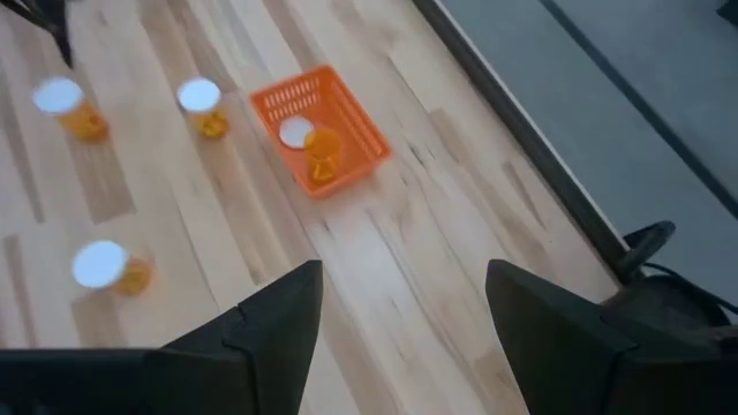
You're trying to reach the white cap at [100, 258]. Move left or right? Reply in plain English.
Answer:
Left, I think.
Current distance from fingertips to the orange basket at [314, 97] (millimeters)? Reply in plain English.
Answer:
Looks like 433 mm.
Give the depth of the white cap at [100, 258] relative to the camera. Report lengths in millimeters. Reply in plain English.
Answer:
I'd say 346 mm.
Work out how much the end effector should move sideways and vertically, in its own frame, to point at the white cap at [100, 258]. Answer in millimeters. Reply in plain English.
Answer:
It's 263 mm left and 109 mm down in the gripper's frame.
